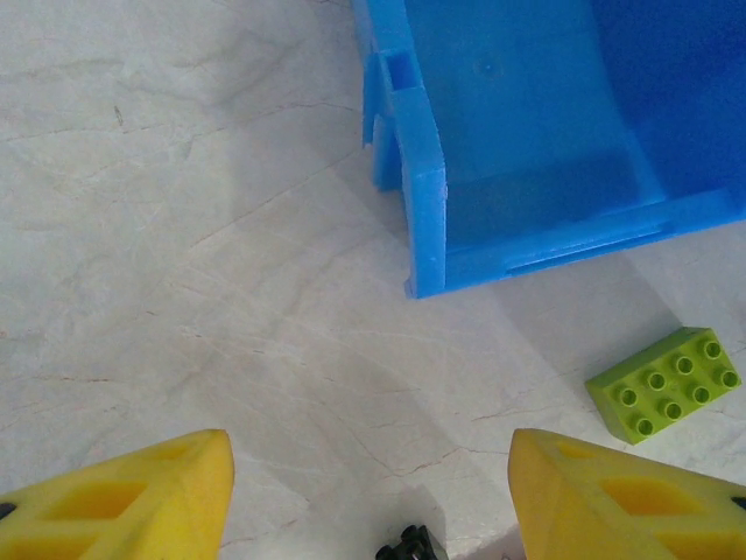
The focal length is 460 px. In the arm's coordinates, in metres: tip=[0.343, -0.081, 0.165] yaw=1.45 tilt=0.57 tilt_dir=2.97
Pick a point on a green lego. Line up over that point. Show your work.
Green lego: pixel (667, 382)
Going straight down, the gripper lands at: (358, 383)
Offset right in the image ≈ 0.151 m
Offset up in the image ≈ 0.001 m
Image right, in the arm's axes = (cos(yaw), sin(yaw)) = (cos(1.45), sin(1.45)) = (0.121, 0.993)
Image up, in the arm's axes = (-sin(yaw), cos(yaw)) = (-0.993, 0.121)
Move = offset right × image right + offset up × image up = 0.151 × (0.121, 0.993) + 0.001 × (-0.993, 0.121) = (0.017, 0.150) m
New position = tip + move = (0.343, -0.081) + (0.017, 0.150) = (0.360, 0.069) m
Distance to move = √(0.017² + 0.150²) = 0.151 m
Lined up before moving (within 0.02 m)? 0.151 ≥ 0.02, so no
